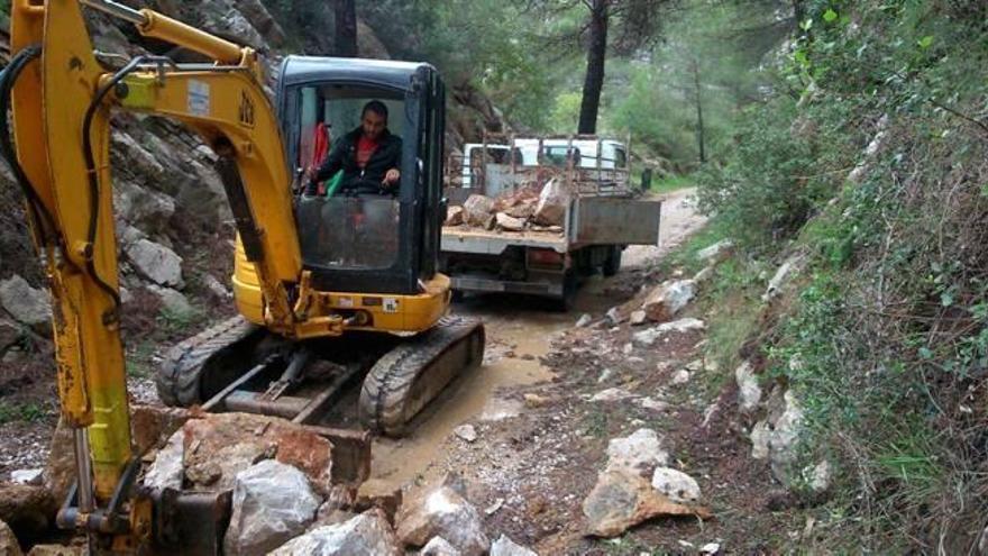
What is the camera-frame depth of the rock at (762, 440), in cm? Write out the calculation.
Opposite edges: (762, 420), (757, 459)
Actual size across the view ≈ 21.7 cm
Size in the image = √((762 − 757)² + (459 − 420)²) = 39 px
Focal length ≈ 870 px
Distance = focal length × actual size / size in the image = 870 × 21.7 / 39 = 484.1 cm
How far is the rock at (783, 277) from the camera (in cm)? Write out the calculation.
Opposite edges: (801, 254), (762, 300)
Actual size across the view ≈ 41.9 cm
Size in the image = √((801 − 762)² + (300 − 254)²) = 60 px
Distance = focal length × actual size / size in the image = 870 × 41.9 / 60 = 607.5 cm
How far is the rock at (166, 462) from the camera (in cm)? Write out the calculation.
Opposite edges: (178, 429), (175, 489)
Actual size across the view ≈ 29.1 cm
Size in the image = √((178 − 175)² + (489 − 429)²) = 60 px
Distance = focal length × actual size / size in the image = 870 × 29.1 / 60 = 421.9 cm
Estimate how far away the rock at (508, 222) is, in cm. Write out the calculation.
Opposite edges: (495, 218), (524, 227)
Actual size across the view ≈ 35.6 cm
Size in the image = √((524 − 495)² + (227 − 218)²) = 30 px
Distance = focal length × actual size / size in the image = 870 × 35.6 / 30 = 1032.4 cm
